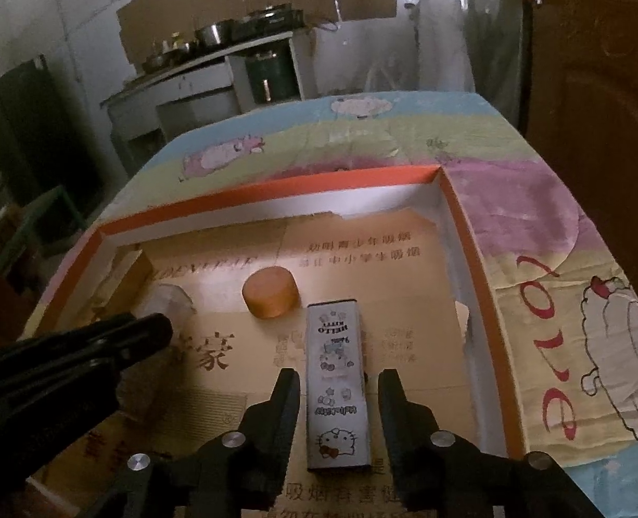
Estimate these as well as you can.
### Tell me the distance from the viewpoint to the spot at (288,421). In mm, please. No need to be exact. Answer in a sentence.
The camera is 85 mm from the spot at (288,421).

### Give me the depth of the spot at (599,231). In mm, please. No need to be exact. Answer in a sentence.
It's about 462 mm away.

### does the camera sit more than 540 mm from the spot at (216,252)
No.

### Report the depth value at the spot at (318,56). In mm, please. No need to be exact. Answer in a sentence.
It's about 1629 mm away.

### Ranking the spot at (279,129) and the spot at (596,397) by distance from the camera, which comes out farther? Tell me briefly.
Looks like the spot at (279,129).

